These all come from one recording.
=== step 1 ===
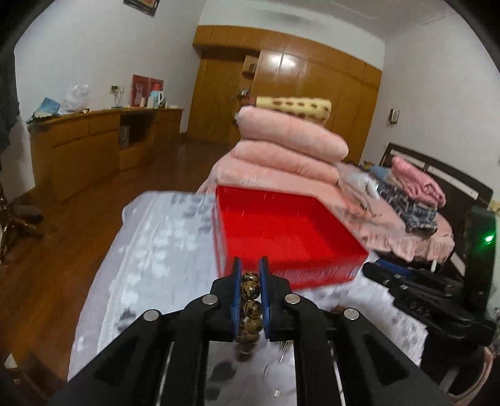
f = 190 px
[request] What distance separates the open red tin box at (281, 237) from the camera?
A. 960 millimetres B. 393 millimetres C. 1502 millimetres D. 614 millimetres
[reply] B
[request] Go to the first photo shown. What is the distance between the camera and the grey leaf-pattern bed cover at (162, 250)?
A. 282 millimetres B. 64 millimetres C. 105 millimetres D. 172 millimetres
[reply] A
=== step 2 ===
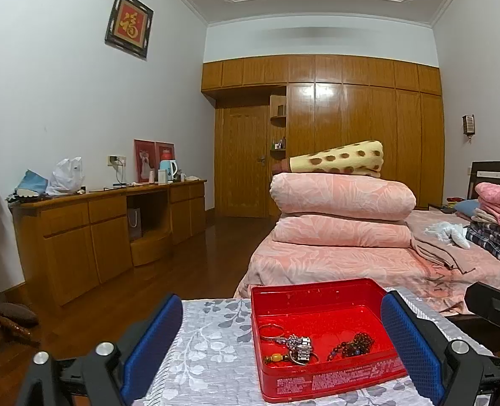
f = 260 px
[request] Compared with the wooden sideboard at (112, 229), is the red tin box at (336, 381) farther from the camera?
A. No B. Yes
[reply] A
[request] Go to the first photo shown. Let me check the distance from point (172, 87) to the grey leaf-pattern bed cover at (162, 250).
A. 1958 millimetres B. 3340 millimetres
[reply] B
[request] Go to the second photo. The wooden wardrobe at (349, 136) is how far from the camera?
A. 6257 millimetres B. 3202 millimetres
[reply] B
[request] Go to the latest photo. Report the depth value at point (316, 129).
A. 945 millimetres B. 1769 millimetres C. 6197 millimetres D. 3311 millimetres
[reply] D
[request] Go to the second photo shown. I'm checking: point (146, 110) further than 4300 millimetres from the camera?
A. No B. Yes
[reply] A
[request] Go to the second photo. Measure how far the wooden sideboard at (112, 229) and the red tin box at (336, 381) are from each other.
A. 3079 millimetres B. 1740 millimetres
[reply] B
